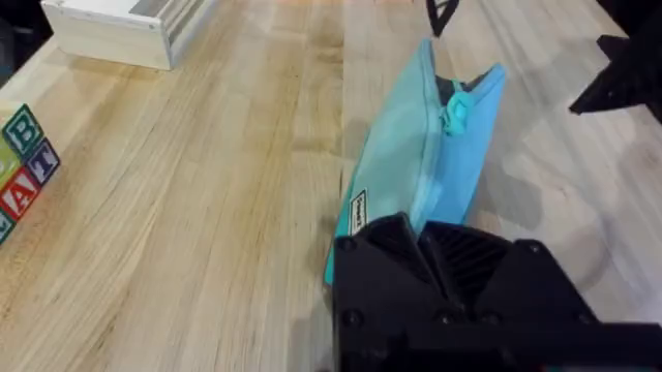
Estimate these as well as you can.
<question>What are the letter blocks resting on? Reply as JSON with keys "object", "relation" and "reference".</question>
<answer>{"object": "letter blocks", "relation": "on", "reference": "wooden table"}</answer>
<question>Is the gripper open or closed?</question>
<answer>It looks open</answer>
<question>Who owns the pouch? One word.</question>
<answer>Unknown</answer>
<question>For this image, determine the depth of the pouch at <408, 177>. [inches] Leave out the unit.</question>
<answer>8.9</answer>
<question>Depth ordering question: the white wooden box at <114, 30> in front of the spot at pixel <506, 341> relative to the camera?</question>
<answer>no</answer>
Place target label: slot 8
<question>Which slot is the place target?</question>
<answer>Slot 8</answer>
